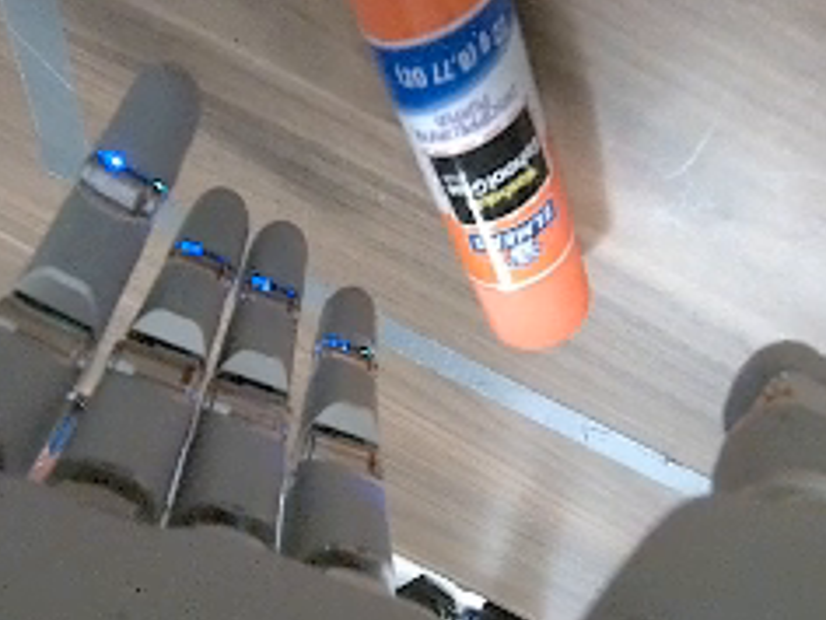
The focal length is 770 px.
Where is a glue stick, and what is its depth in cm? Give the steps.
Location: (460, 92)
Endpoints: (400, 125), (534, 84)
Size in pixels = sqrt((534 - 400)^2 + (125 - 84)^2) = 140 px
Actual size ≈ 2.5 cm
Distance from the camera = focal length * actual size / size in pixels = 770 * 2.5 / 140 = 13.8 cm
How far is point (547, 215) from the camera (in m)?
0.16
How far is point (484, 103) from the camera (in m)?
0.14
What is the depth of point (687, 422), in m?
0.24
